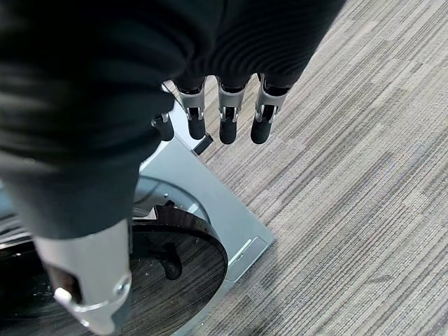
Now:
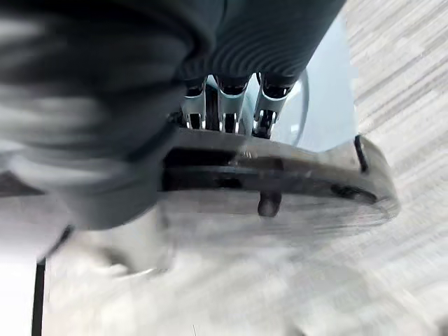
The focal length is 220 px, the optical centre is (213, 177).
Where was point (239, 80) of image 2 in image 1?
on the gripper
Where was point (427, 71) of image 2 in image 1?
[309, 162]
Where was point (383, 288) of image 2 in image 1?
out of view
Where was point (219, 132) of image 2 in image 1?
moved
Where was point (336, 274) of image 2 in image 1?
out of view
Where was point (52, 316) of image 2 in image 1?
out of view
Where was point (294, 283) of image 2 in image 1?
out of view
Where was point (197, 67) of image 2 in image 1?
on the gripper
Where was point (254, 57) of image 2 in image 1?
on the gripper
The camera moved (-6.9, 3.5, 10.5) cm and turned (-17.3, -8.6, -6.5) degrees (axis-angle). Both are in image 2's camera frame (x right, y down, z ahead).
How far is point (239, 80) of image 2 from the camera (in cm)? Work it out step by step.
Match in image 1: it moves with the camera, so can't triangulate
Depth: about 11.3 cm
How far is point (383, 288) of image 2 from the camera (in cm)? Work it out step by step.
Match in image 1: out of view, so can't triangulate
Depth: about 43.5 cm
